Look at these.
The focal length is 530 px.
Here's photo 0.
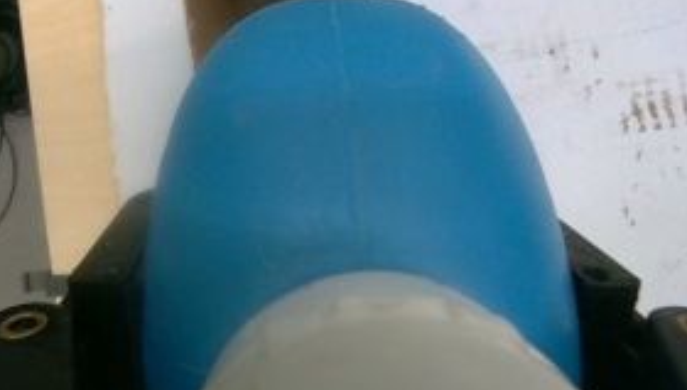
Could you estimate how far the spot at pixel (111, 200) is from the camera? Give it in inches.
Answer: 18.5
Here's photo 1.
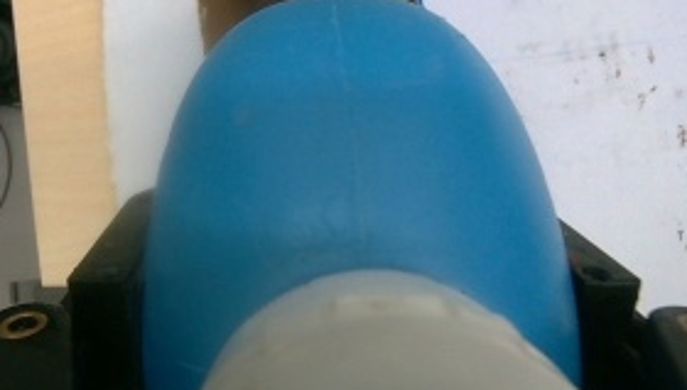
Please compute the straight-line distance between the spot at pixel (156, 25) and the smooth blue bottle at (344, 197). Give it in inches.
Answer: 15.4
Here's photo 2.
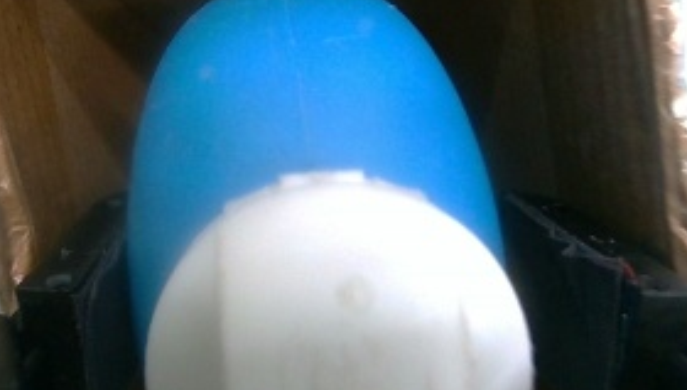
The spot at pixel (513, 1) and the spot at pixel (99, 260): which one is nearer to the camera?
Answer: spot at pixel (99, 260)
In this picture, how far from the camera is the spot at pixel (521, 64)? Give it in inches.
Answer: 4.4
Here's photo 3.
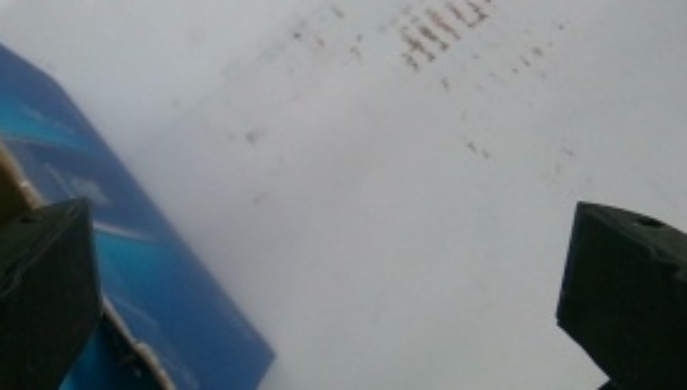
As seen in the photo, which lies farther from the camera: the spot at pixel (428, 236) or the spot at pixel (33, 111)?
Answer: spot at pixel (428, 236)
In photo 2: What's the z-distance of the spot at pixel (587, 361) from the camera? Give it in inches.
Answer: 3.0
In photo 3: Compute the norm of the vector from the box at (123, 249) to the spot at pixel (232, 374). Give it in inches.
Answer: 3.0
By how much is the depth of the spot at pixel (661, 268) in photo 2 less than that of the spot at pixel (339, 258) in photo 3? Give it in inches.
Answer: 10.9
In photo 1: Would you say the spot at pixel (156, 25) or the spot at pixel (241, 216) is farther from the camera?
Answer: spot at pixel (156, 25)
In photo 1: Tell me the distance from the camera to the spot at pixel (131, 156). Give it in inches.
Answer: 16.2
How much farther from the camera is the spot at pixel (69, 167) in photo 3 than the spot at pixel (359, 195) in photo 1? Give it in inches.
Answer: 6.5
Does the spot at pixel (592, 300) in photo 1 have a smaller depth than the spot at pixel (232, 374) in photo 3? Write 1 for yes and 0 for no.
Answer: 1
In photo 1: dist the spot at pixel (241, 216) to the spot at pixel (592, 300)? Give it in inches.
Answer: 2.1
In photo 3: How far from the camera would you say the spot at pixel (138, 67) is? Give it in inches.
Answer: 13.9
